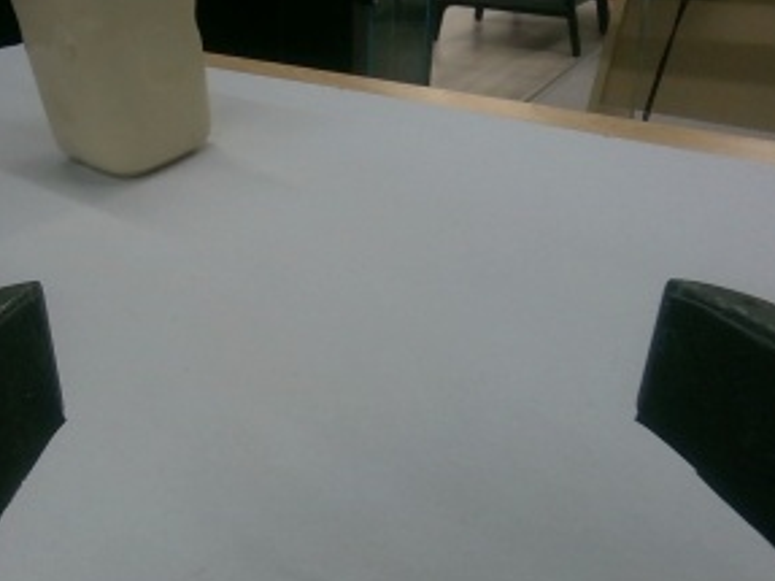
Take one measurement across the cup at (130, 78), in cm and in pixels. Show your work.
Real size ≈ 9.7 cm
Edge pixels: (38, 88), (205, 70)
Size in pixels = √((205 - 38)² + (88 - 70)²) = 168 px
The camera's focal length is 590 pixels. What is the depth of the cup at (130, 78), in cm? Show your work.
Distance = focal length × real size / size in pixels = 590 × 9.7 / 168 = 34.1 cm
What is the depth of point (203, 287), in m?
0.26
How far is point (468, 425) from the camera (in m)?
0.19
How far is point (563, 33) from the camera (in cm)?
338.3
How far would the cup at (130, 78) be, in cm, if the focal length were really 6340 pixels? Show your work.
Distance = focal length × real size / size in pixels = 6340 × 9.7 / 168 = 366.1 cm
